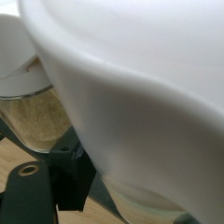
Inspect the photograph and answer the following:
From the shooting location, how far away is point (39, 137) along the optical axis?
0.163 meters

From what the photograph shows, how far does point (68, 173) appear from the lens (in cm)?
7.6

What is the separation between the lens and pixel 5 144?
0.455 metres

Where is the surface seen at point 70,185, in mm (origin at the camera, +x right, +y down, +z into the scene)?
(-15, 26, 76)

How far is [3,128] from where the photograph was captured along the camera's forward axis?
221 mm

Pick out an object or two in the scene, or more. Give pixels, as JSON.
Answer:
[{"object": "white lid", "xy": [207, 93]}]

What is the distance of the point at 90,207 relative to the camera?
1.189 feet

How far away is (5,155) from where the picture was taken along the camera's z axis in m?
0.439

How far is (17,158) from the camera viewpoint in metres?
0.433

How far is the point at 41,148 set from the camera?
0.581 feet
